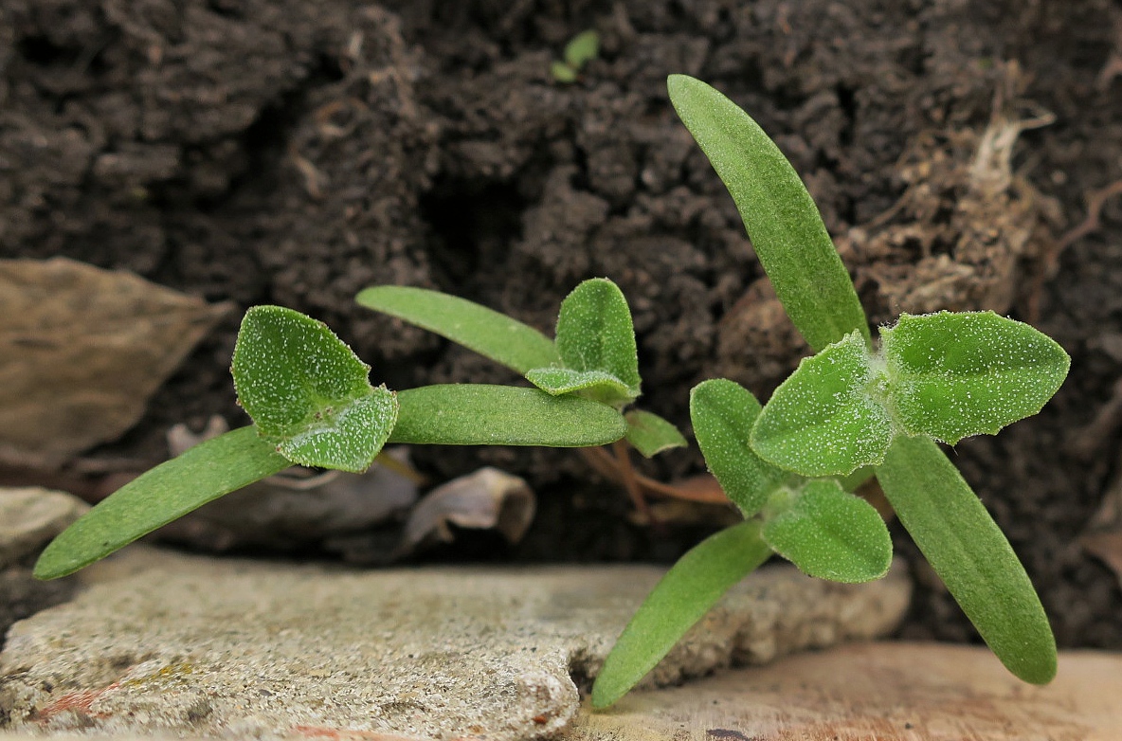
Length of the green leaf at (774, 213)? 2.4 centimeters
Please estimate the real-world length of the small green sprout in soil at (848, 430), taking its longest visible dimension. 4.8 centimeters
How far should the jaws open to grab the small green sprout in soil at (848, 430)? 2.6 centimeters
What would you say the width of the green leaf at (774, 213) is? 0.5 centimeters
For this image, determine the depth of the small green sprout in soil at (848, 430). 7.9 centimeters
